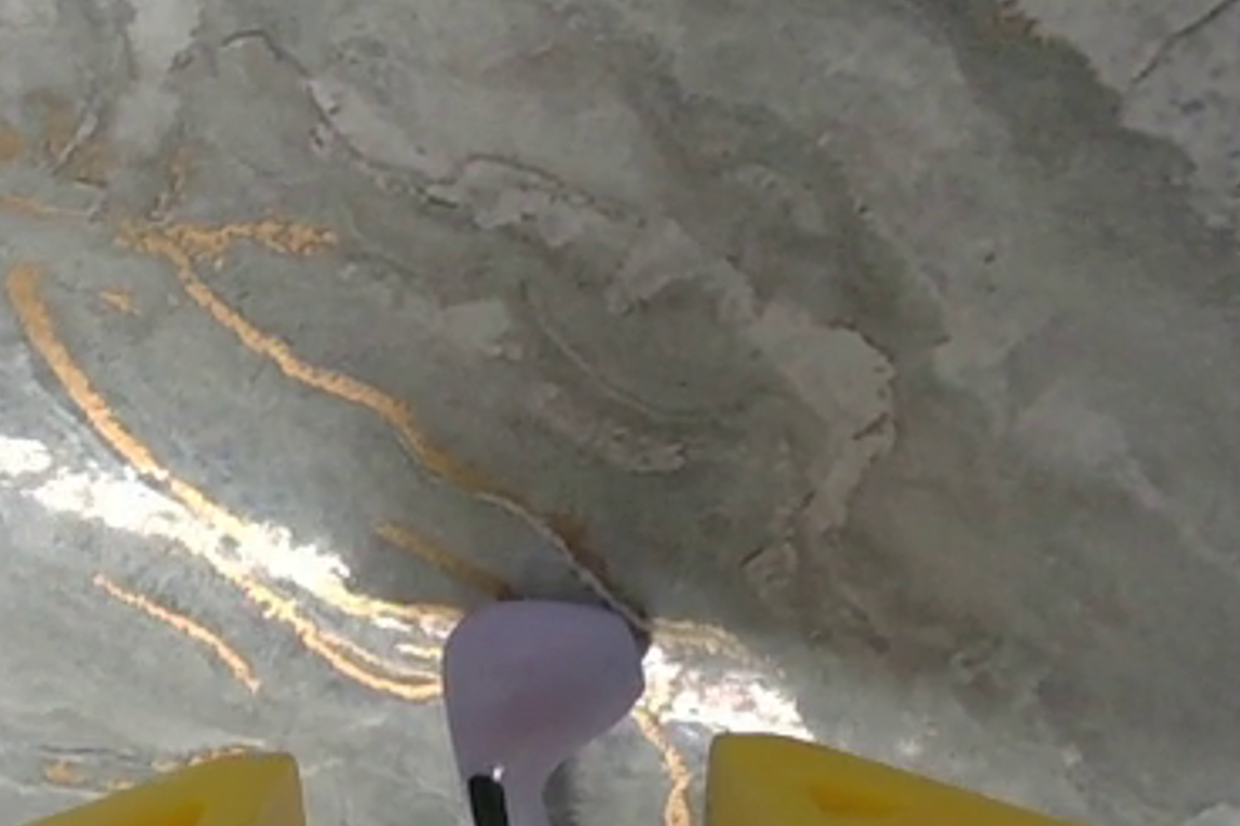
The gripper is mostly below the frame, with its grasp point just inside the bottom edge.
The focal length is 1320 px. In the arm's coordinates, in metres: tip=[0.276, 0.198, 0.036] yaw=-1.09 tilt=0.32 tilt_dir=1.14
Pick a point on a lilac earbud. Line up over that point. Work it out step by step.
Lilac earbud: at (539, 676)
Spot straight below the gripper: (530, 727)
Offset right in the picture ≈ 0.000 m
Offset up in the picture ≈ 0.002 m
Picture right, in the arm's axes = (cos(yaw), sin(yaw)) = (cos(-1.09), sin(-1.09)) = (0.462, -0.887)
Picture up, in the arm's axes = (-sin(yaw), cos(yaw)) = (0.887, 0.462)
Move = offset right × picture right + offset up × picture up = 0.000 × (0.462, -0.887) + 0.002 × (0.887, 0.462) = (0.002, 0.001) m
Goal = tip + move = (0.276, 0.198) + (0.002, 0.001) = (0.278, 0.199) m
Length of the move = √(0.002² + 0.001²) = 0.002 m
Lined up to begin with (within 0.02 m)? 0.002 < 0.02, so yes
